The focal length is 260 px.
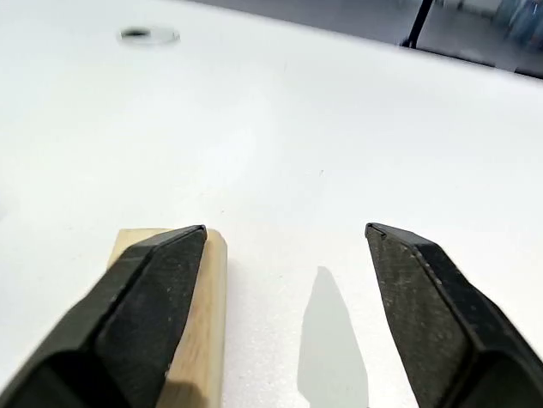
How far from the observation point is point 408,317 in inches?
2.66

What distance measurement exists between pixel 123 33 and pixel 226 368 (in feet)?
1.326

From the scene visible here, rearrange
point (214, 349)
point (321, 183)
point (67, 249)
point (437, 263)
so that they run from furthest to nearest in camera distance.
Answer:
point (321, 183) → point (67, 249) → point (214, 349) → point (437, 263)

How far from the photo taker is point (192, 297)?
0.094 metres

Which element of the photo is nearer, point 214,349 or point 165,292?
point 165,292

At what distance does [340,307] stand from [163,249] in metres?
0.089

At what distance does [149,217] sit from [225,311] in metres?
0.073

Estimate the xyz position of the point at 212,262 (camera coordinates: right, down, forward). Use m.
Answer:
(-0.025, 0.025, 0.111)

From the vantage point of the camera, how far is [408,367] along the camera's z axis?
0.067 metres

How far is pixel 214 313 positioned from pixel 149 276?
4.4 centimetres

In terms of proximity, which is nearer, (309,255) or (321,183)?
(309,255)

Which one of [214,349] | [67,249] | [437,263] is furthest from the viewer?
[67,249]

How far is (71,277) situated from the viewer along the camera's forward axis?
0.122m

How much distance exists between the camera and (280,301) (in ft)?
0.399

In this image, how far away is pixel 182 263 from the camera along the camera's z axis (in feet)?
0.276

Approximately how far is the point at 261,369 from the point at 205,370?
0.027 metres

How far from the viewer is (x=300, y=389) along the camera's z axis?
0.321 feet

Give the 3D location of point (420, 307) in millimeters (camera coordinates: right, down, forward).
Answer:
(37, 26, 62)

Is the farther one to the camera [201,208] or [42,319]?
[201,208]

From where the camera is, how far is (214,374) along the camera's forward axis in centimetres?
8.8

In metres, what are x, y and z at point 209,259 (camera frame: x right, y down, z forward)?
(-0.026, 0.024, 0.111)

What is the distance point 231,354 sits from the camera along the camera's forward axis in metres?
0.104
